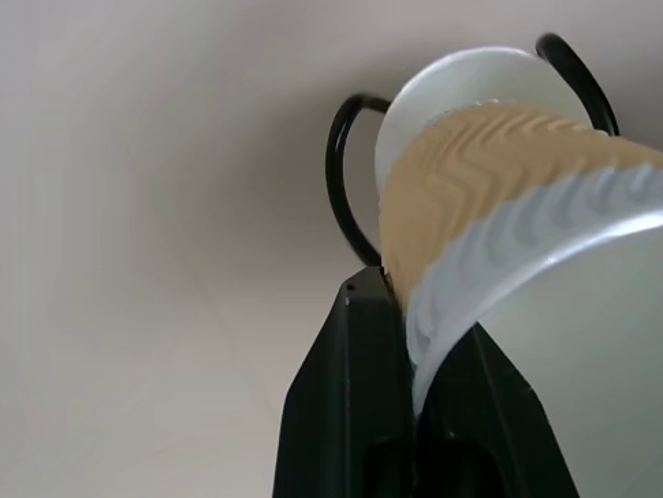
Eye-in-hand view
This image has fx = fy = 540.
camera range to the point at x=557, y=456 - 6.0 cm
the point at x=477, y=147 distance from lens - 9.0 cm
depth at the point at x=239, y=342 - 34.8 cm
the point at x=557, y=456 / the point at x=185, y=285 distance - 32.1 cm
depth reading for the point at x=152, y=164 - 35.0 cm
